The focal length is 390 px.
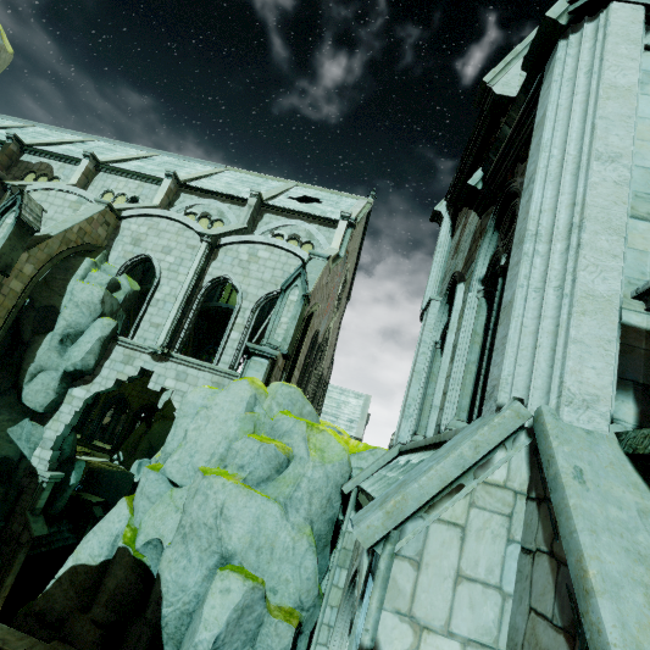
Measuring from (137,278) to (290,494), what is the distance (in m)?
30.2

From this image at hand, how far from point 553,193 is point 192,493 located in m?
9.86

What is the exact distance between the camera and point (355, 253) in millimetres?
30852

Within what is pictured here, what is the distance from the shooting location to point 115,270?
19.9 meters

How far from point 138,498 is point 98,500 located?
494 inches

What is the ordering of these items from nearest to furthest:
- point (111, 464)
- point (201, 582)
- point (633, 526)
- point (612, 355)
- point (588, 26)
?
point (633, 526), point (612, 355), point (588, 26), point (201, 582), point (111, 464)

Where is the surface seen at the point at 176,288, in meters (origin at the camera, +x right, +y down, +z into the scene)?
(-7.54, -1.84, 19.63)

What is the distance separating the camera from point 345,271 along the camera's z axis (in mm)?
27255

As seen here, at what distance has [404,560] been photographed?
3.11 meters

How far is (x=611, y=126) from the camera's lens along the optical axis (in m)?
4.25

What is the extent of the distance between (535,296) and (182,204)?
25.5 metres

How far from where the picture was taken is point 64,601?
390 inches

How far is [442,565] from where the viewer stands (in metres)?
3.10

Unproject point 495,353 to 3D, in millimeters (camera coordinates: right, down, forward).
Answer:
(1780, 297, 4114)

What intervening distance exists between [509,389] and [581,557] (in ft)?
5.20

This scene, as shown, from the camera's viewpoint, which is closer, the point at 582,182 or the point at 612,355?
the point at 612,355

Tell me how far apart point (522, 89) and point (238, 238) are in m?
16.0

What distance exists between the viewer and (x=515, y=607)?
294 cm

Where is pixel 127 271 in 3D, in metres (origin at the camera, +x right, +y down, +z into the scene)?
(-10.26, -2.77, 20.09)

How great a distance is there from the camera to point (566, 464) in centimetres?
285

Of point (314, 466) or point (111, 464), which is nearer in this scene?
point (314, 466)

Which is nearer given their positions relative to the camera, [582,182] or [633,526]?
[633,526]

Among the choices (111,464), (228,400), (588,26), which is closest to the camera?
(588,26)
